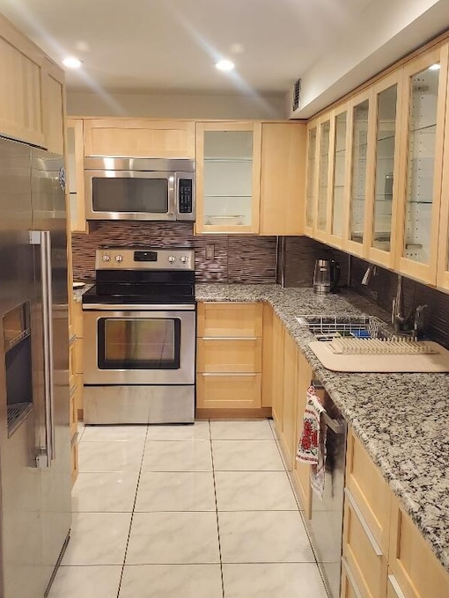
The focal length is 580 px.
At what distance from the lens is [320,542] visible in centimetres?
243

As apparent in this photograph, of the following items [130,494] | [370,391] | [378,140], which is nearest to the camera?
[370,391]

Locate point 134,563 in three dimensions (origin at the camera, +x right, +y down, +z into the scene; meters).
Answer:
(-0.39, 1.14, 2.50)

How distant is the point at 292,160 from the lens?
4.14 metres

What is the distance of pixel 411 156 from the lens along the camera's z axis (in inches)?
88.5

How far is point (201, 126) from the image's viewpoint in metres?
4.03

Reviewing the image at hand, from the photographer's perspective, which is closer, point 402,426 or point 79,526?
point 402,426

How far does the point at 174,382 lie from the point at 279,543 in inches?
60.8

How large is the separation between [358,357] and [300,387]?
0.52m

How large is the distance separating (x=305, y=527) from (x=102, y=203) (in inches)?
97.6

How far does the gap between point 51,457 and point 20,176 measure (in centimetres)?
97

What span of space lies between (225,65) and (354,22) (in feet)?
3.52

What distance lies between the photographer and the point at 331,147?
11.1 ft

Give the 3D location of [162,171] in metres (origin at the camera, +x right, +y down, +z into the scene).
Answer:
(-0.43, -0.88, 3.98)

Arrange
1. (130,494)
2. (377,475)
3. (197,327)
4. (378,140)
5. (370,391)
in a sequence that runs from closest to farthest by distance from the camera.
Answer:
(377,475) → (370,391) → (378,140) → (130,494) → (197,327)

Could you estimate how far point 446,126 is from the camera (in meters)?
1.88

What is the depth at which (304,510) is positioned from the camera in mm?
2811

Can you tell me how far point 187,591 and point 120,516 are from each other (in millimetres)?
642

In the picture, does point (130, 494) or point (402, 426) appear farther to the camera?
point (130, 494)

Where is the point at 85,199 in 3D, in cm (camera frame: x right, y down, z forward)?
(-97, -70, 400)

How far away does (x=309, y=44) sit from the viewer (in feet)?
9.52

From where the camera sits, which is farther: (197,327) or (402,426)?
(197,327)

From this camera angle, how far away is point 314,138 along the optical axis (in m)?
3.91
